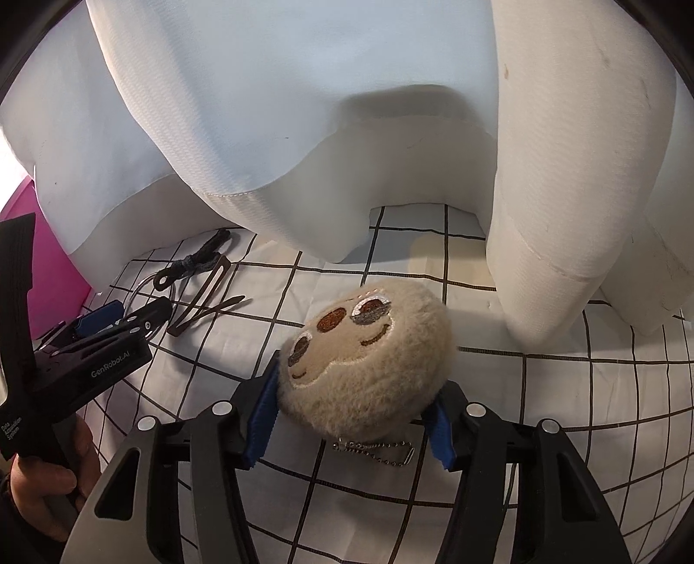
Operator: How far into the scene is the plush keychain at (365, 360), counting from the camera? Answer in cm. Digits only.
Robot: 8.1
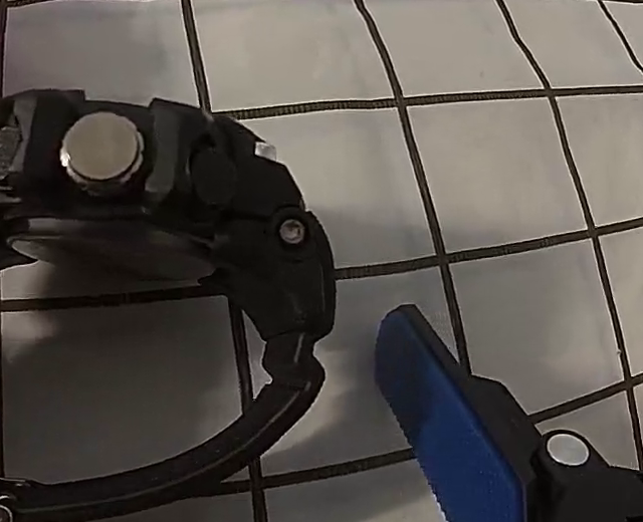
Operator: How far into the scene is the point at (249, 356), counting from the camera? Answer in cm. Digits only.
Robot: 11.8
